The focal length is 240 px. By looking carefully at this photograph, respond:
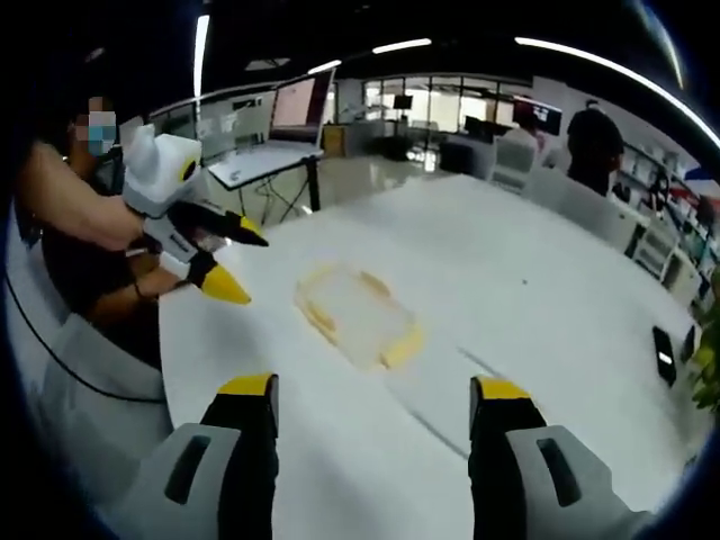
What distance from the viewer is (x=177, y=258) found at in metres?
0.160

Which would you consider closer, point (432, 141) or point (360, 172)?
point (360, 172)

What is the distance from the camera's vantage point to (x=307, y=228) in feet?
1.723

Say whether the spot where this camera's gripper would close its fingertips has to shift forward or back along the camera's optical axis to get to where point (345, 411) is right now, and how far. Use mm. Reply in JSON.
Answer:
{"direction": "forward", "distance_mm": 91}

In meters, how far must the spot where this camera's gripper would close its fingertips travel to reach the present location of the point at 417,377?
0.144

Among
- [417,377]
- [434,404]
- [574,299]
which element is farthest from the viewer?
[574,299]

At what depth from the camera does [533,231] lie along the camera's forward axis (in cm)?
55.7

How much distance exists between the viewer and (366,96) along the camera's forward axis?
4.703 metres

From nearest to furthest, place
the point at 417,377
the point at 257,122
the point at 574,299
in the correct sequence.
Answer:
the point at 417,377
the point at 574,299
the point at 257,122

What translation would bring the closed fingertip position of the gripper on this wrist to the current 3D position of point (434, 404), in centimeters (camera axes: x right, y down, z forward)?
(5.8, 8.5, 9.5)

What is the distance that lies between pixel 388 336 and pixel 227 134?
5864 millimetres

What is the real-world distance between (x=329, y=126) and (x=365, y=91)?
1.617 metres

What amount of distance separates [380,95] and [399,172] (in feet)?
9.471

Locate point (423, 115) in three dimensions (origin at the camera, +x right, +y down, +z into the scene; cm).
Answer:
(130.2, -387.4, 479.3)

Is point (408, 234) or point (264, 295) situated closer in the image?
point (264, 295)

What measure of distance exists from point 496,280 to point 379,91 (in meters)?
6.277

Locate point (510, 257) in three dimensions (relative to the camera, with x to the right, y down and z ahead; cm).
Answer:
(29.7, -3.6, 44.5)

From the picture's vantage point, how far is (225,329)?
0.295m

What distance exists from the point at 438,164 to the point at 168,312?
488.4 cm

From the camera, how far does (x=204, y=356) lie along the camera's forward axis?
25.4 cm

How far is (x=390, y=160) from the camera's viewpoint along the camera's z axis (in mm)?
4538

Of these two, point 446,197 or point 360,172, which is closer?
point 446,197

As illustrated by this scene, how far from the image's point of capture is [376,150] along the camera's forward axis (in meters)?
4.862

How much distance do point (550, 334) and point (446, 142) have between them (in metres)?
4.665

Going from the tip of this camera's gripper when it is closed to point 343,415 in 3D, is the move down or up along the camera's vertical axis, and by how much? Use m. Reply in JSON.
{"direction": "down", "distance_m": 0.091}

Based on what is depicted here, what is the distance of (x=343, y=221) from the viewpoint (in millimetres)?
558

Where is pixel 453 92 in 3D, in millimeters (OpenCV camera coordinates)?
(1962, -4250, 4148)
